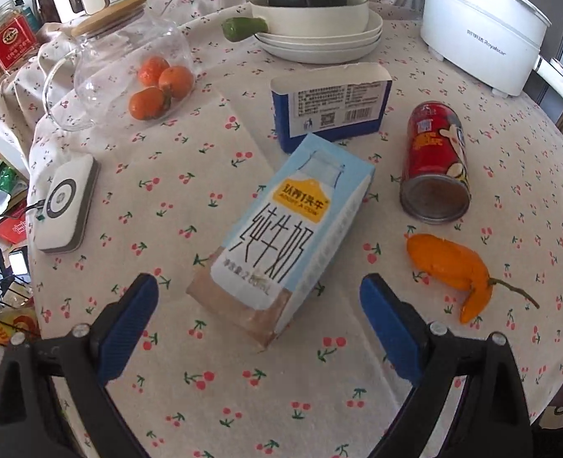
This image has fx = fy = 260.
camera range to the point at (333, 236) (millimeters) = 126
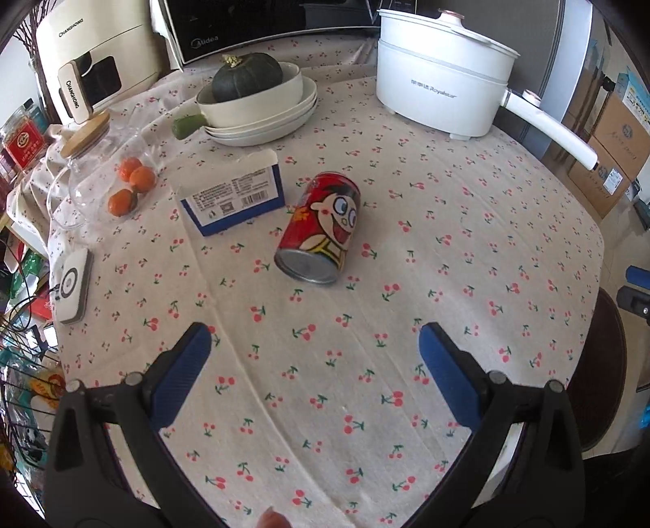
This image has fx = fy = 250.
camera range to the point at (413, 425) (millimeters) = 143
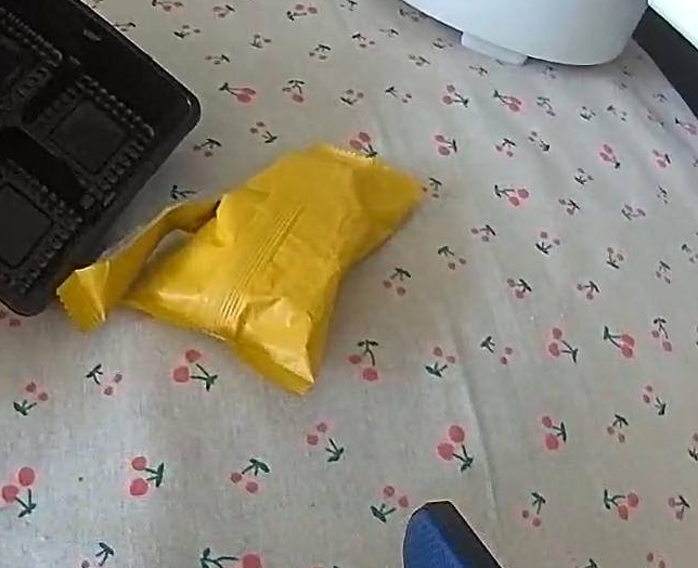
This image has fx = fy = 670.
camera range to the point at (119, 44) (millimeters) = 249
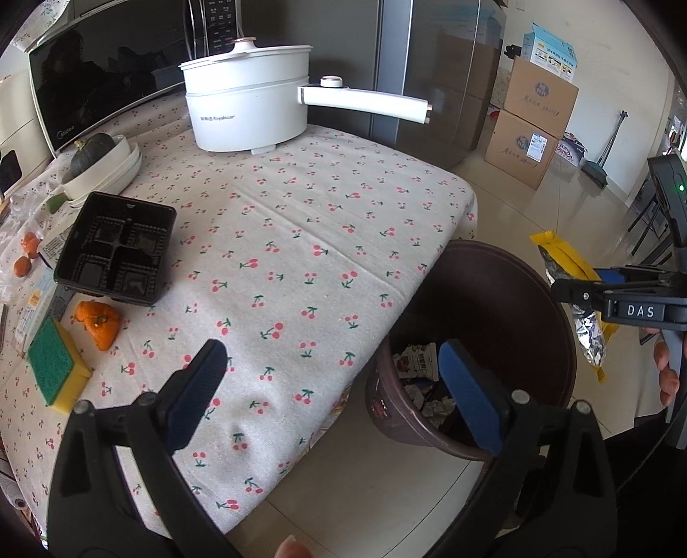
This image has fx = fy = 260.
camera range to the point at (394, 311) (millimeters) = 207
